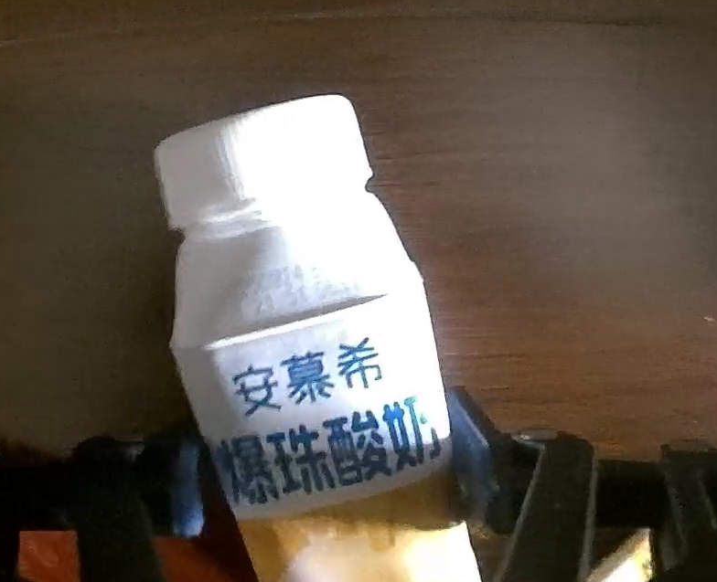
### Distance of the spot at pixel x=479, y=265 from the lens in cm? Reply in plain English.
It's roughly 16.8 cm from the lens.

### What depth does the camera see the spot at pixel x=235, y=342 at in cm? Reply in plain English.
Approximately 10.5 cm.

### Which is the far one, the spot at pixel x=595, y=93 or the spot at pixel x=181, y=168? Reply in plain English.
The spot at pixel x=595, y=93 is further.

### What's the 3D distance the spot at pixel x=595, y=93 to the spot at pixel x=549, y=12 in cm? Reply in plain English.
About 2.3 cm.

